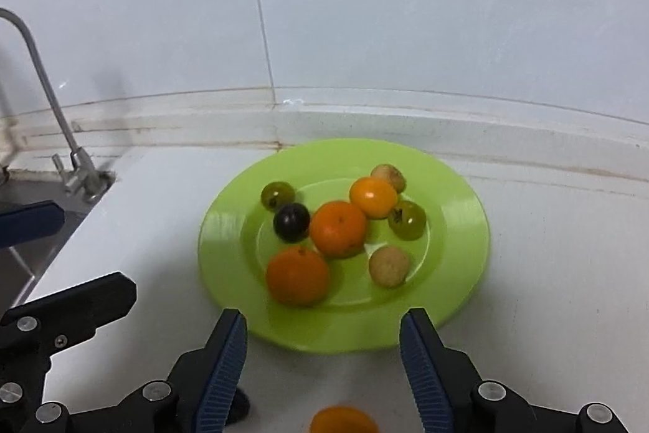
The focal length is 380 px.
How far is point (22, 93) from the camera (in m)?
0.451
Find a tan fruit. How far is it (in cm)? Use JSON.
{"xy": [388, 266], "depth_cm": 24.6}
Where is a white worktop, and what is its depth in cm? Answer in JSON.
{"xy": [598, 284], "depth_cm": 24.0}
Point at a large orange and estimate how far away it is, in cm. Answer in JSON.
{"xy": [298, 276], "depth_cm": 23.5}
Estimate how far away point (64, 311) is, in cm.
10.4
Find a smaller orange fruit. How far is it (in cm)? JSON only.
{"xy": [373, 196], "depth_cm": 29.2}
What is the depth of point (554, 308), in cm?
23.3
